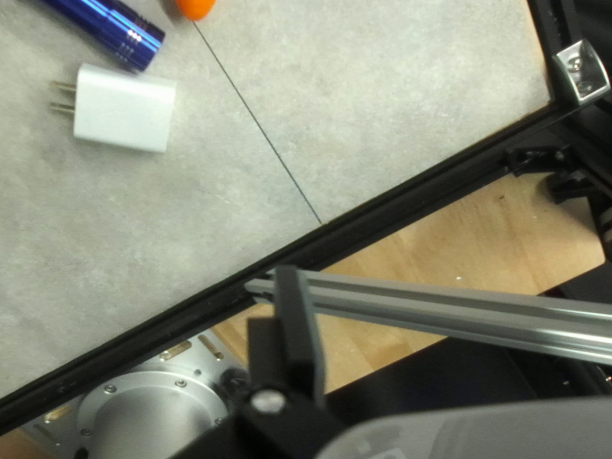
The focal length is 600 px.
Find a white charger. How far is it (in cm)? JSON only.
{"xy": [124, 101], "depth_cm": 32.2}
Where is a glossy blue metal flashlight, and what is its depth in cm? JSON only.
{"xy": [132, 37], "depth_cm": 30.9}
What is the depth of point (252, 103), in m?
0.354
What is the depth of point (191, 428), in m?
0.456
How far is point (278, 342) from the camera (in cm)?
12.6
